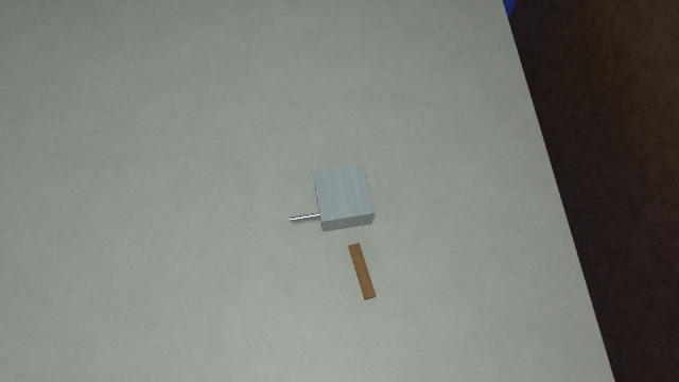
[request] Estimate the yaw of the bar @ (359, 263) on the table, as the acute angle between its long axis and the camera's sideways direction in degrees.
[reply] 74 degrees.
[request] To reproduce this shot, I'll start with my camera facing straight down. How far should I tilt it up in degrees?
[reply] 25 degrees.
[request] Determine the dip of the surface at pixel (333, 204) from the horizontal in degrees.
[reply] 0 degrees.
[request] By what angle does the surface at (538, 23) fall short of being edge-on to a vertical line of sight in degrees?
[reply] 0 degrees.
